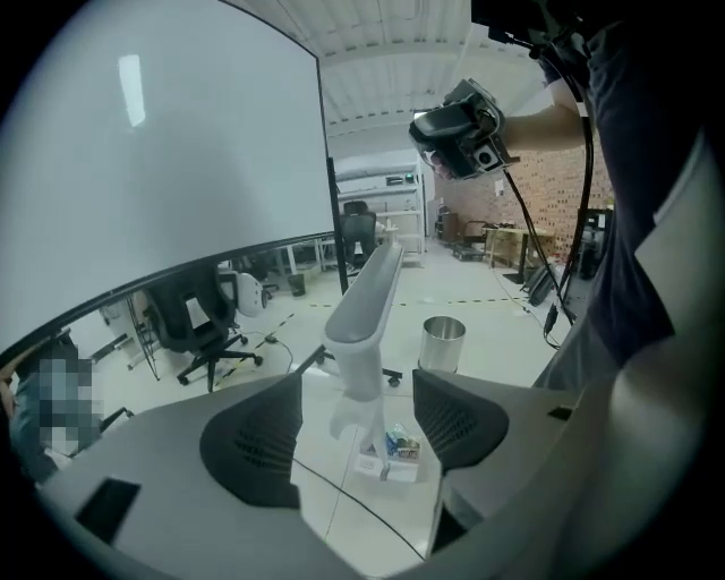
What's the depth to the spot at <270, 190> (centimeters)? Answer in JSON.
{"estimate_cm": 40.8}

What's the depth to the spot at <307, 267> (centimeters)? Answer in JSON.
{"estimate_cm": 312.3}

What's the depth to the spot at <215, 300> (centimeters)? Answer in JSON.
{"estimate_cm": 87.1}

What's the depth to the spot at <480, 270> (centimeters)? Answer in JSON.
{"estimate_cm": 264.0}

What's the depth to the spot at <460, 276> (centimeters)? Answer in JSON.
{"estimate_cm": 243.7}

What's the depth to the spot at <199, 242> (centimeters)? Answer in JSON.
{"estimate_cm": 27.0}

